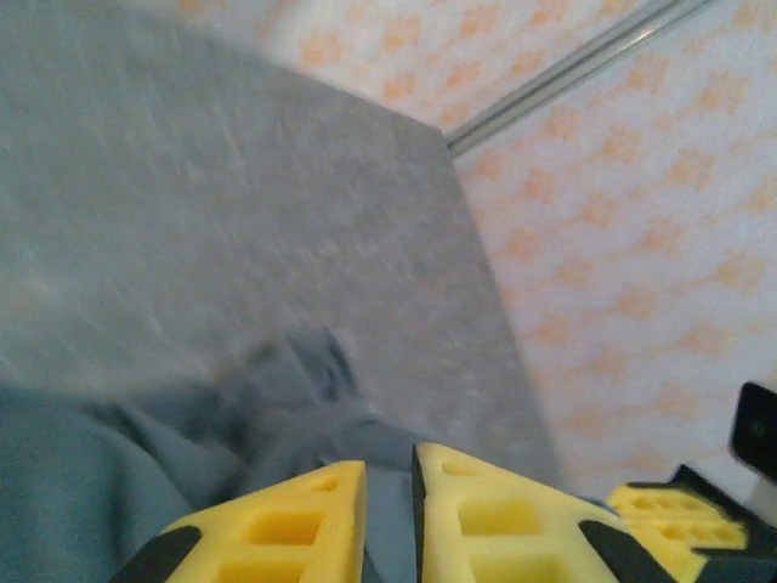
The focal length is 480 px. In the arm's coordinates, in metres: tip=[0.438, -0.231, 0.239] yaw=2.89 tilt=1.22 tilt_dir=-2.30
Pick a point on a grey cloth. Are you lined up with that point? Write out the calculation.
Grey cloth: at (98, 474)
Spot straight below the gripper: (69, 519)
Gap right in the image: about 0.003 m
Gap up in the image: about 0.016 m
Image right, in the arm's axes = (cos(yaw), sin(yaw)) = (cos(2.89), sin(2.89)) = (-0.969, 0.249)
Image up, in the arm's axes = (-sin(yaw), cos(yaw)) = (-0.249, -0.969)
Move = gap right * image right + gap up * image up = 0.003 * (-0.969, 0.249) + 0.016 * (-0.249, -0.969) = (-0.007, -0.015) m
Goal = tip + move = (0.438, -0.231) + (-0.007, -0.015) = (0.431, -0.246) m
Length of the move = sqrt((-0.007)^2 + (-0.015)^2) = 0.017 m
Lined up (within 0.02 m)? 0.017 < 0.02, so yes
